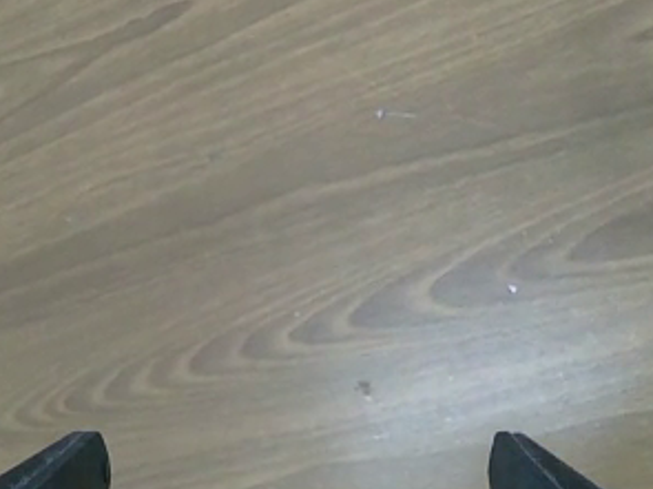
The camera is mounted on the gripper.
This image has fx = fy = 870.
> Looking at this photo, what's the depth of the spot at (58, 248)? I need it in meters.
0.418
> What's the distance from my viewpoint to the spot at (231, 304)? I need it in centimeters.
38.5
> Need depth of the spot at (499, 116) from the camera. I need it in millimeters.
361
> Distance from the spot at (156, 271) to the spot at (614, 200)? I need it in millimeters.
201
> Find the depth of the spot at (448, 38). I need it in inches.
14.7
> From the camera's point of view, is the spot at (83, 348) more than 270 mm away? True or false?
True.
